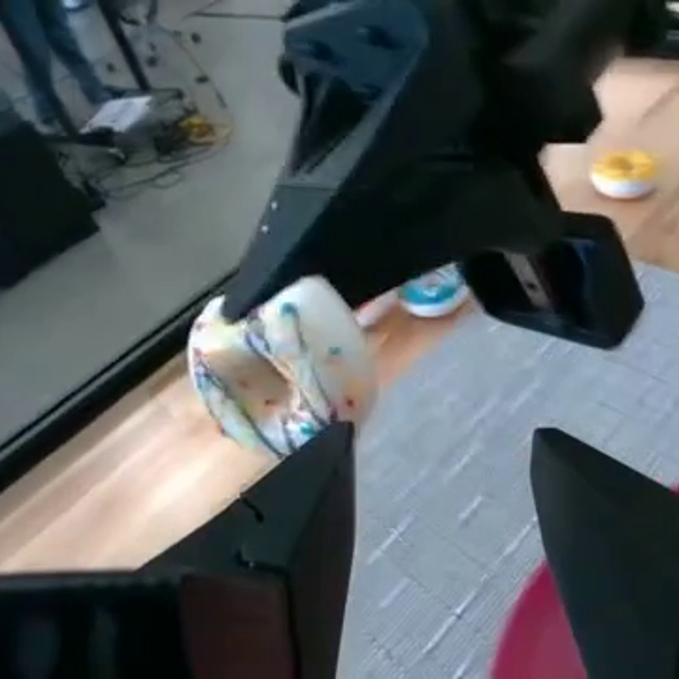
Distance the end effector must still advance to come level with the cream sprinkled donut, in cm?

3.2

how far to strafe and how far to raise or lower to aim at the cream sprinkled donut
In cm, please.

left: 3.6 / up: 0.4

